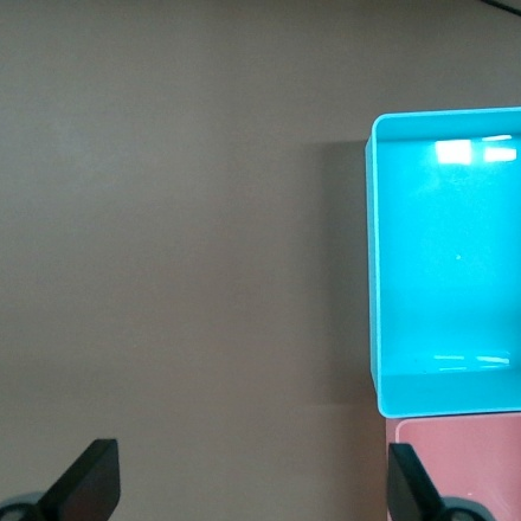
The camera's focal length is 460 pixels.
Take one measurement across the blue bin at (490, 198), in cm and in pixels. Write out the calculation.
Real size ≈ 31.8 cm
Edge pixels: (489, 109), (496, 411)
Size in pixels = √((496 - 489)² + (411 - 109)²) = 302 px
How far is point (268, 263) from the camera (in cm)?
56.8
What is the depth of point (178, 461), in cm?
61.2
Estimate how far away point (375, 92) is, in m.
0.535
